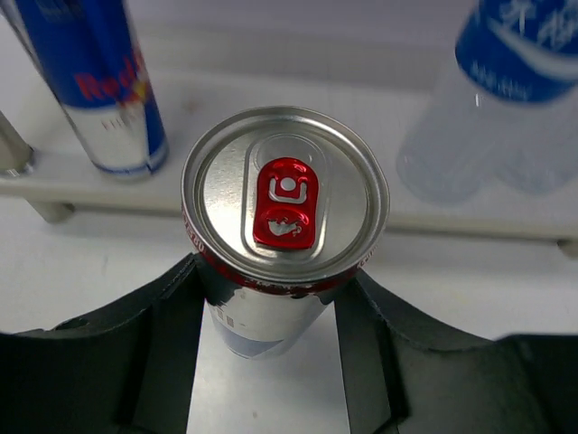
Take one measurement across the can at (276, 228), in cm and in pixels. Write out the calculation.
Actual size: about 5.0 cm
Endpoints: (199, 251), (388, 196)
Size in the image = sqrt((388 - 199)^2 + (251 - 196)^2) = 197 px
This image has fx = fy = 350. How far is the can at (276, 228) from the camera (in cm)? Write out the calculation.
Distance = focal length * actual size / size in the image = 350 * 5.0 / 197 = 8.9 cm
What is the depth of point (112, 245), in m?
0.287
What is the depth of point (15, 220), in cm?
29.2
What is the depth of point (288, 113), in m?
0.099
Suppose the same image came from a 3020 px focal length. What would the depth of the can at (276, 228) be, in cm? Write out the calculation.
Distance = focal length * actual size / size in the image = 3020 * 5.0 / 197 = 76.6 cm
